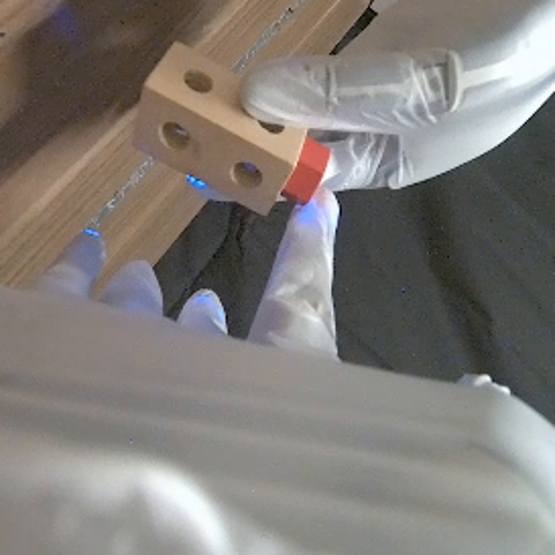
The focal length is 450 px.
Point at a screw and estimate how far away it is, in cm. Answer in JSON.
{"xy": [307, 169], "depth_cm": 17.5}
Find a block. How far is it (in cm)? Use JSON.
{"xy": [194, 116], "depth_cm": 16.1}
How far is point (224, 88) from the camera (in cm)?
16.7
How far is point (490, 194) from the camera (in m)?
0.76
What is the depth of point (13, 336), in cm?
6.8
